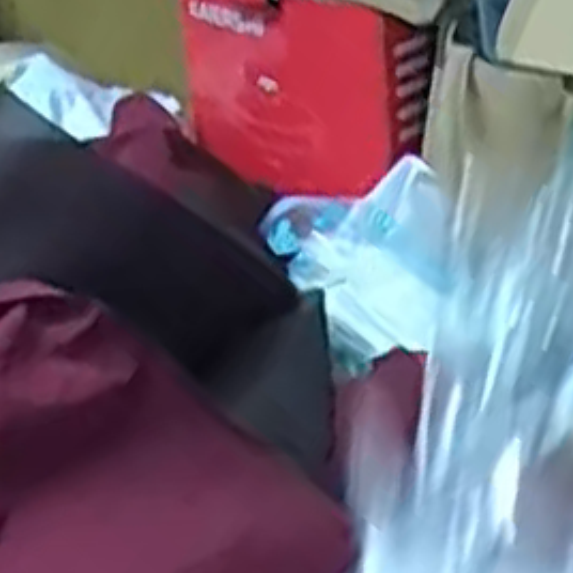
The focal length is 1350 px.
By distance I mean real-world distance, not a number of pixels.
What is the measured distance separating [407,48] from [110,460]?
44.3 centimetres

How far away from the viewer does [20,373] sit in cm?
61.8

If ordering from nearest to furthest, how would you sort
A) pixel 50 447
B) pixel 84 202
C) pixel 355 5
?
pixel 50 447, pixel 84 202, pixel 355 5

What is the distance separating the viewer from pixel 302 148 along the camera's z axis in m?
1.093

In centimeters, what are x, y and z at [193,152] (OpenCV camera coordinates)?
(-6.8, -9.8, 99.3)

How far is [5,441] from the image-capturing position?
598mm

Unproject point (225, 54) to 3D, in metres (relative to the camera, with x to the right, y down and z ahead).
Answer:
(-0.050, -0.191, 1.106)

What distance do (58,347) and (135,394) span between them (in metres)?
0.041

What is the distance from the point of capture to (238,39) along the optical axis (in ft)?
3.588

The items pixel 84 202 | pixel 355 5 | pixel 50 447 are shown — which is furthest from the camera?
pixel 355 5

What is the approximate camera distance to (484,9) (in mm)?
852

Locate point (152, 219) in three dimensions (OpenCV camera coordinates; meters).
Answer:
(-0.073, -0.037, 0.746)

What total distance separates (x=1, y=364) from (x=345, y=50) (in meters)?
0.472

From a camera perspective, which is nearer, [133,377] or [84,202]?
[133,377]

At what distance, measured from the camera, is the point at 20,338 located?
0.629 m

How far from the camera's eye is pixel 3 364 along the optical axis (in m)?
0.620

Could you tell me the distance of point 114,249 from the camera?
2.394 ft

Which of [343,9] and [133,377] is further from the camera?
[343,9]

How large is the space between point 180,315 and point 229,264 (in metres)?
0.044

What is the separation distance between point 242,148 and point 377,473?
2.825ft

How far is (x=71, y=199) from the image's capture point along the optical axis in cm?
69.6

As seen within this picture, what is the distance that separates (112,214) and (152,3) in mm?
820
